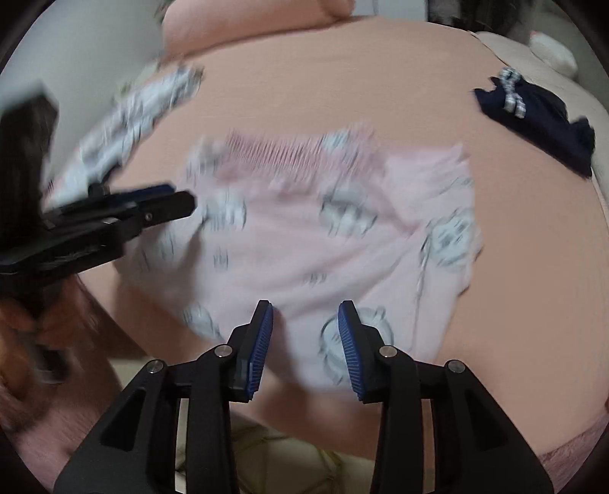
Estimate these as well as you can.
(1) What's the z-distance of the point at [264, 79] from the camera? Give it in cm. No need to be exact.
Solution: 34 cm.
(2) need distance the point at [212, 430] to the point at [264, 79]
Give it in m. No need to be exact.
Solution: 0.46 m.
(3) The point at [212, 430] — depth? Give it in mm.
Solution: 41 mm.
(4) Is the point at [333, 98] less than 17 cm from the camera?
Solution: No.
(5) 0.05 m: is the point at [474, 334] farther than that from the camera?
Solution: Yes.
